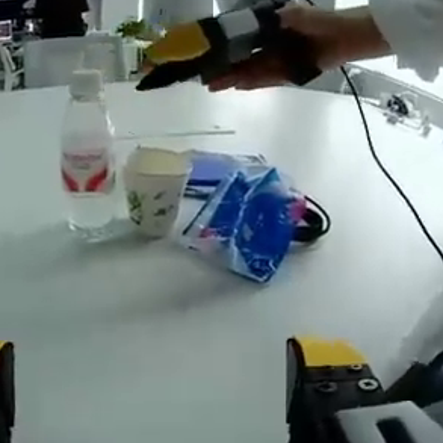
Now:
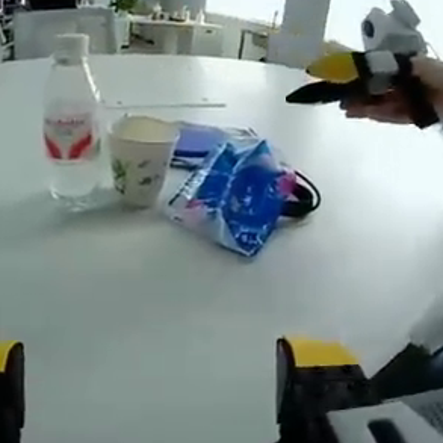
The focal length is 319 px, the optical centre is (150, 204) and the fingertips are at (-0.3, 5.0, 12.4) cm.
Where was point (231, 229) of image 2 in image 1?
[244, 256]
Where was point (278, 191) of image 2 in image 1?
[289, 217]
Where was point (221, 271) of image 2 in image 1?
[234, 298]
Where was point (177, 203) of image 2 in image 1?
[191, 232]
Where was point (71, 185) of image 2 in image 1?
[88, 217]
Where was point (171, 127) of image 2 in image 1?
[183, 158]
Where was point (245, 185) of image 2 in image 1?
[257, 212]
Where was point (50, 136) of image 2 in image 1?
[67, 170]
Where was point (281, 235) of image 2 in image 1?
[293, 260]
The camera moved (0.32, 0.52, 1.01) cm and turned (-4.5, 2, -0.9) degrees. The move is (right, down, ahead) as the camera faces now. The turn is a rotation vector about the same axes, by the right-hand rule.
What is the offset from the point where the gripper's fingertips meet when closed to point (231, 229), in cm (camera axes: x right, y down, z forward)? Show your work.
Match in image 1: (244, 256)
Lens distortion: small
With the camera's turn undone = (244, 256) rotated by (4.5, -2, 0.9) degrees = (231, 232)
Disparity in y = 232 − 229 = 3 px, too small to triangulate
Estimated depth ≈ 30.5 cm
Right of the camera ≈ 7.9 cm
Down from the camera ≈ 2.5 cm
From the fingertips = (right, down, depth) − fingertips = (7.9, 2.5, 30.5) − (-0.3, 5.0, 12.4) = (8.2, -2.5, 18.1) cm
Would the fingertips close on that exact spot? no
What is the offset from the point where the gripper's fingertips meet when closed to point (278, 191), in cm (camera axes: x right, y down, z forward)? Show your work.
Match in image 1: (289, 217)
Lens distortion: too large to triangulate
Estimated depth ≈ 33.5 cm
Right of the camera ≈ 14.3 cm
Down from the camera ≈ -1.4 cm
From the fingertips = (right, down, depth) − fingertips = (14.3, -1.4, 33.5) − (-0.3, 5.0, 12.4) = (14.6, -6.4, 21.1) cm
Would the fingertips close on that exact spot? no
